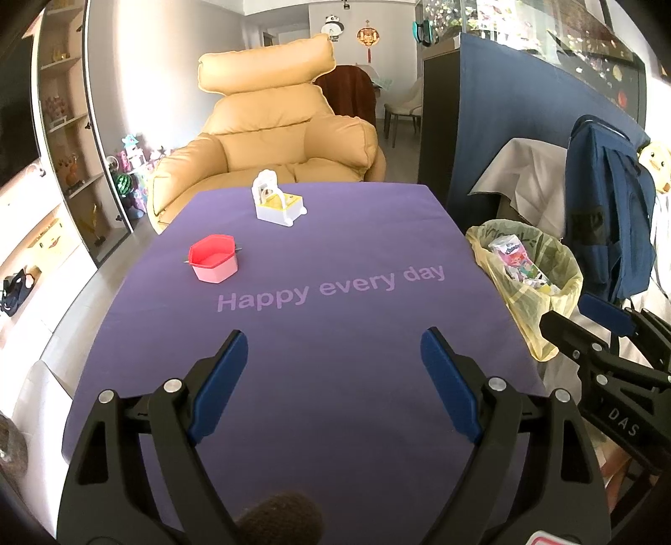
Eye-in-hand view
What's the spatial distance between the point at <343, 233> and the point at <228, 164>? Use metres. Roughly is fine. -> 0.79
What distance separates the point at <343, 233> from the camera? Use metres. Roughly is fine. -> 0.39
Compare the depth of the point at <211, 335> and the point at <413, 293>. Which is farther? -> point at <413, 293>
Camera distance of the point at <344, 347>? Use metres. Roughly is fine. -> 0.24
Quick one: depth of the point at <254, 298>? Use metres. Roughly is fine. -> 0.29
Of the point at <228, 164> and the point at <162, 357>, is the latter farther from the camera? True or false? -> False.
